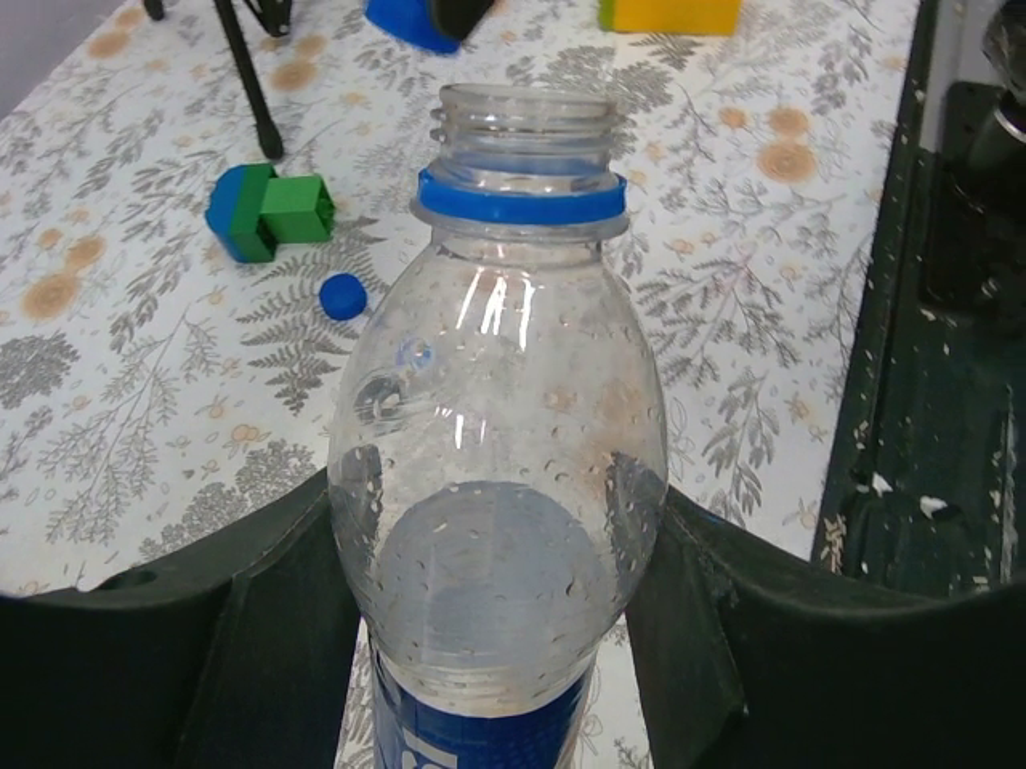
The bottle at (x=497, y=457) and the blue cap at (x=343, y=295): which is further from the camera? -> The blue cap
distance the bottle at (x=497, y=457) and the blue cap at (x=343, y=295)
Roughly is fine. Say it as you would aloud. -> Thirty-four centimetres
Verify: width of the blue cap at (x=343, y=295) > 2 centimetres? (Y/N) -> Y
